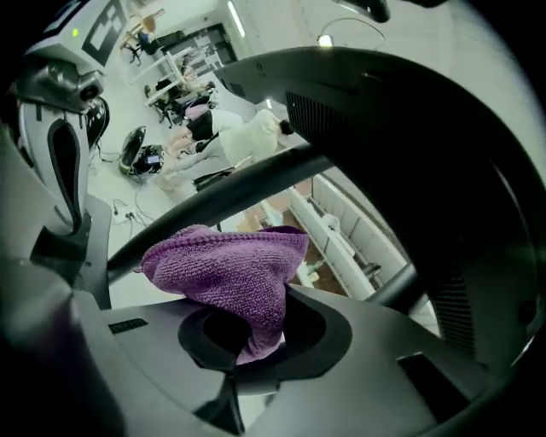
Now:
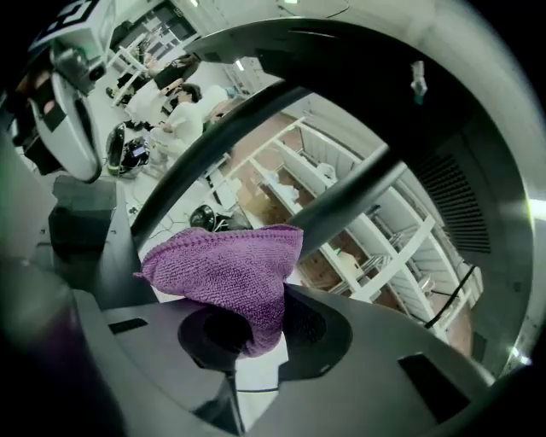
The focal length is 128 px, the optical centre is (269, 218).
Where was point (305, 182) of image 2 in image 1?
[308, 228]
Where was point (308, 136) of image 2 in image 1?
[318, 184]
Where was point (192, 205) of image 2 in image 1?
hidden
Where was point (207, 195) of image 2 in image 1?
hidden
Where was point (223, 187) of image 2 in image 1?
hidden
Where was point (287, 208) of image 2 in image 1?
hidden
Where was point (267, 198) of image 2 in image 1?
hidden
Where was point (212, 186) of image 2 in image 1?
hidden
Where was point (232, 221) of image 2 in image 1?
hidden
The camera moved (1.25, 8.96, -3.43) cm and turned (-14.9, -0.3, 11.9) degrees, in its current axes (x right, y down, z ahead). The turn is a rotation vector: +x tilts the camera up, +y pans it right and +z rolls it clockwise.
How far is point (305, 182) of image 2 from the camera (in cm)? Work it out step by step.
In image 1: (308, 228)
Lens distortion: small
With the camera's turn undone = (308, 228) rotated by (14.9, 0.3, -11.9) degrees = (307, 186)
Disparity in y = 186 - 182 = 4 px, too small to triangulate
Depth by eye ~ 187.9 cm
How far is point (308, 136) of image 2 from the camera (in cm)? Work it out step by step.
In image 1: (318, 184)
Lens distortion: too large to triangulate
Depth by eye ~ 166.2 cm
